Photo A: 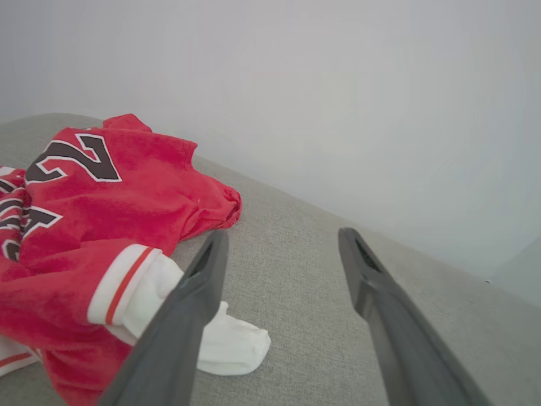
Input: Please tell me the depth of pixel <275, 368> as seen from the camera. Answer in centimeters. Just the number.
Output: 21.5
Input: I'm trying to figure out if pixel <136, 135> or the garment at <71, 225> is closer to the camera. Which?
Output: garment at <71, 225>
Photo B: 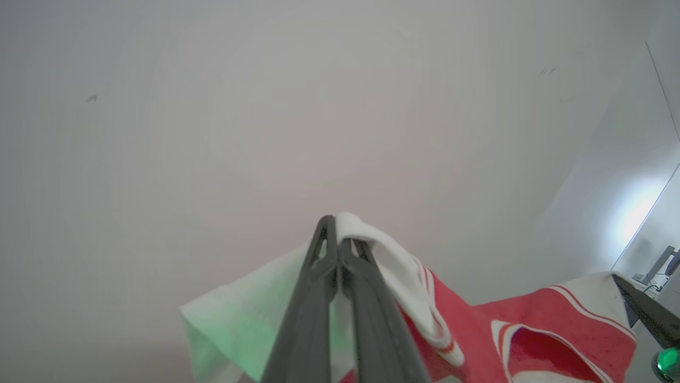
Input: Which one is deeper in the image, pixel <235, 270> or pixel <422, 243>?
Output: pixel <422, 243>
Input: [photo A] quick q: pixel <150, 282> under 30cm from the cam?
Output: yes
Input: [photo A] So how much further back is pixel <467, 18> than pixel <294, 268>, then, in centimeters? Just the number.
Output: 11.5
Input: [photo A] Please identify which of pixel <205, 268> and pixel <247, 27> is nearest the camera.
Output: pixel <205, 268>
